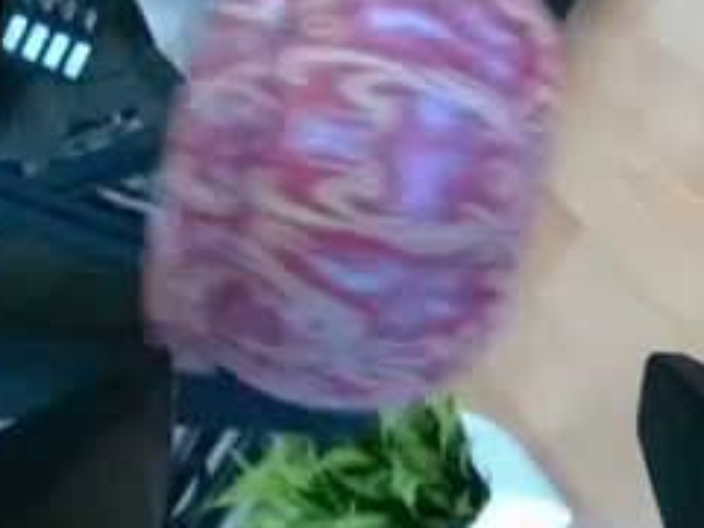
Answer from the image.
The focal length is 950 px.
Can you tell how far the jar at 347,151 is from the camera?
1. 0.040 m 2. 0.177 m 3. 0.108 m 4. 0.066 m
3
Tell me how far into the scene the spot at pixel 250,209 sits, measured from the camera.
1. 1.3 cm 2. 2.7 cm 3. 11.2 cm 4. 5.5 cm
3
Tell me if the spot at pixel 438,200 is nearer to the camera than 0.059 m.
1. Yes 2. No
2
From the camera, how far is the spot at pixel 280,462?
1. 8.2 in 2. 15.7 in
2
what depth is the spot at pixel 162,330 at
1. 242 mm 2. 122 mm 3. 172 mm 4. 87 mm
2
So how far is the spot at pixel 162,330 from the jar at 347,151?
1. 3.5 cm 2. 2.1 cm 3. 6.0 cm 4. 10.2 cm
1
